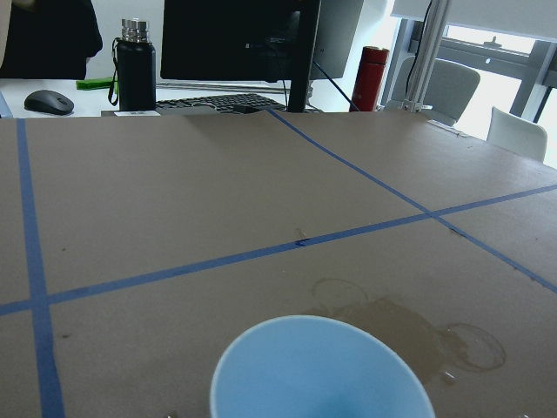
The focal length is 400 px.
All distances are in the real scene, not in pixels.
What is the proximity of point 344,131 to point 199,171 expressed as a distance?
1.106 feet

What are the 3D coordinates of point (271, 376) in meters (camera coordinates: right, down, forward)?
(-0.003, 0.071, 0.168)

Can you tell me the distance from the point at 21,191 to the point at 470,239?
462 mm

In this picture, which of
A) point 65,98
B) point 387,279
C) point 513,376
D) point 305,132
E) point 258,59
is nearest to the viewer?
point 513,376

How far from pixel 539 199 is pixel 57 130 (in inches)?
26.53

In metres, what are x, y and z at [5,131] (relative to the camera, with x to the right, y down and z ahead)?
(-0.352, -0.099, 0.515)

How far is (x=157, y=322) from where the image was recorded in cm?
26.7

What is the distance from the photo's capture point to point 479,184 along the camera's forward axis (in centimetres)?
58.8

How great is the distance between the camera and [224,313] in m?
0.28

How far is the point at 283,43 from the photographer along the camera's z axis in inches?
34.21

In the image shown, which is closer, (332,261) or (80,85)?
(332,261)

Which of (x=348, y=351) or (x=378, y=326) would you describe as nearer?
(x=348, y=351)

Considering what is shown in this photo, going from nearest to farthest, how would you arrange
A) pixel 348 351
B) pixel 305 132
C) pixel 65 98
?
1. pixel 348 351
2. pixel 305 132
3. pixel 65 98

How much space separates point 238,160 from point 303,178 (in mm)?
92

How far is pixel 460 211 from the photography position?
0.50m

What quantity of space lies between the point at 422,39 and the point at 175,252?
774 mm

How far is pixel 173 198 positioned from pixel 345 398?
298 millimetres

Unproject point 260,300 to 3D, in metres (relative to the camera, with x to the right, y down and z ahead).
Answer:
(-0.014, 0.070, 0.300)

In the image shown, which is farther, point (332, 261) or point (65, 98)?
point (65, 98)

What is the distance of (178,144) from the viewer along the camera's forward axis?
1.820ft

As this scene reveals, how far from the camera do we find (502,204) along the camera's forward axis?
534 mm

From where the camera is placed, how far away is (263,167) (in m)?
0.53

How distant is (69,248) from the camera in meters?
0.32
